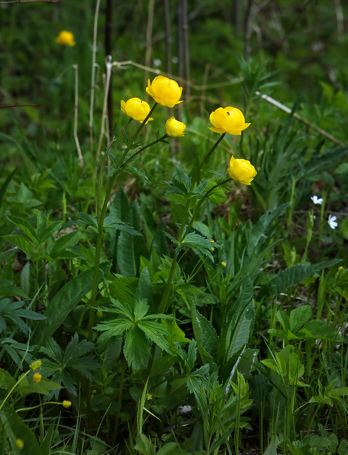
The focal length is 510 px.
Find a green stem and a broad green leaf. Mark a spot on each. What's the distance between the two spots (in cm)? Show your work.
Green stem: at (97, 251), depth ≈ 67.1 cm
Broad green leaf: at (67, 301), depth ≈ 76.4 cm
Offset across the image ≈ 9.9 cm
Depth offset = 76.4 - 67.1 = 9.3 cm
Straight-line distance = √(offset across the image² + depth offset²) = √(9.9² + 9.3²) = 13.6 cm
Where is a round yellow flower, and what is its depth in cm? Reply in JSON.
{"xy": [228, 121], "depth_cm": 61.0}
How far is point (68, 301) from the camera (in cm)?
76.3
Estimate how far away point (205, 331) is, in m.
0.771
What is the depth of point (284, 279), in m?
0.889
